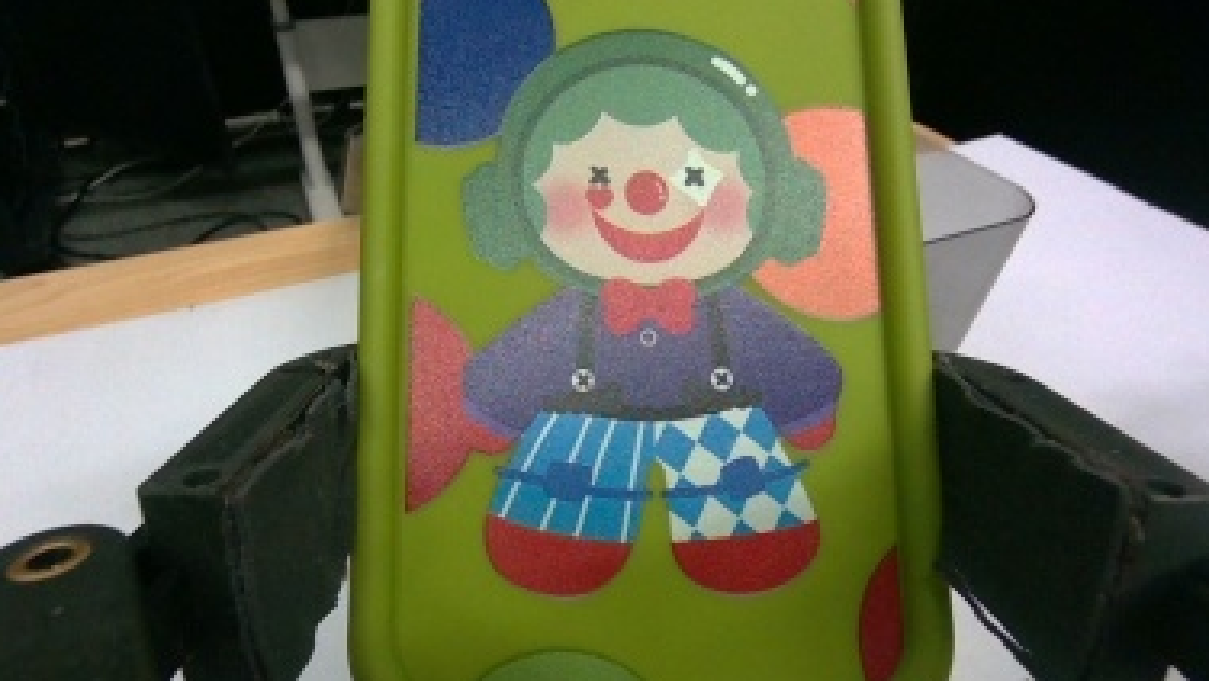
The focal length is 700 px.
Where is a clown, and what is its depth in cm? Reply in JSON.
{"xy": [644, 191], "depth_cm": 9.2}
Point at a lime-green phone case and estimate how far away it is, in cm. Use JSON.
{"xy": [647, 583], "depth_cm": 8.6}
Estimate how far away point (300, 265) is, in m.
0.407
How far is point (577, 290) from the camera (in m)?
0.091
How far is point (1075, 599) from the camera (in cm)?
6.3
